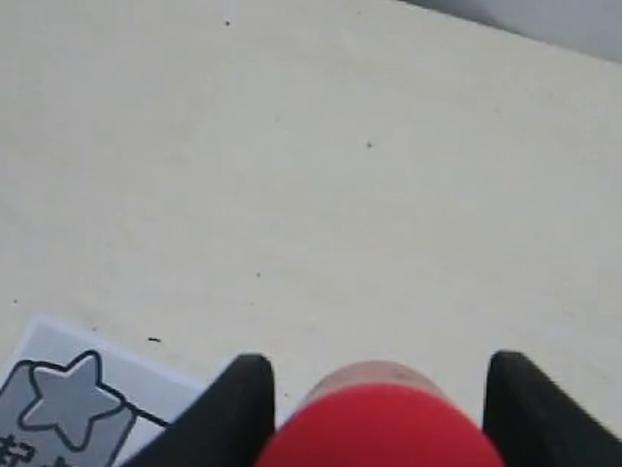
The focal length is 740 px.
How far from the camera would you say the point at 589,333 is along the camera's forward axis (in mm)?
324

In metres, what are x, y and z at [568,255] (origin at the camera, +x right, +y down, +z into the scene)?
(0.120, 0.010, 0.339)

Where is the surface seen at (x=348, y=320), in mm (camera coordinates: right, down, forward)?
(16, 38, 323)

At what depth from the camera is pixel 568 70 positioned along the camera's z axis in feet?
1.252

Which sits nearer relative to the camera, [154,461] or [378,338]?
[154,461]

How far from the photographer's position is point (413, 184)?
1.152 ft

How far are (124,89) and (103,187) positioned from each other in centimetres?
5.3

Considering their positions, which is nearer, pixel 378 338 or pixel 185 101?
pixel 378 338

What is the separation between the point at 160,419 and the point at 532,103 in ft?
0.766

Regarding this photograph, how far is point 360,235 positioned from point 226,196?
6.4 cm

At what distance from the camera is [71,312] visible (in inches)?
12.64

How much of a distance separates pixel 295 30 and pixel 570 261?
179mm

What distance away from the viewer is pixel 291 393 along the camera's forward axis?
31.0 cm

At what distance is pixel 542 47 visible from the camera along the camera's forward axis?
0.386 metres

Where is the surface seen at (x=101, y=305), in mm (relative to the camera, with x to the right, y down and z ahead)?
(-89, 30, 323)

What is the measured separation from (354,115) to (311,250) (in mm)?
76

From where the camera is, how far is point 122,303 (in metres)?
0.323

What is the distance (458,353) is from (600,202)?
4.16 inches

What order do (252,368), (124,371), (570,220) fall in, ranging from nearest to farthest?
(252,368), (124,371), (570,220)

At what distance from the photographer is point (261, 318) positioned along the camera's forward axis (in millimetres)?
322

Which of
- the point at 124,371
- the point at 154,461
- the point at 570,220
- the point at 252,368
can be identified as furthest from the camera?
the point at 570,220

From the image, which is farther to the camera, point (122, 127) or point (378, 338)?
point (122, 127)

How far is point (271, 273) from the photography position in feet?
1.084
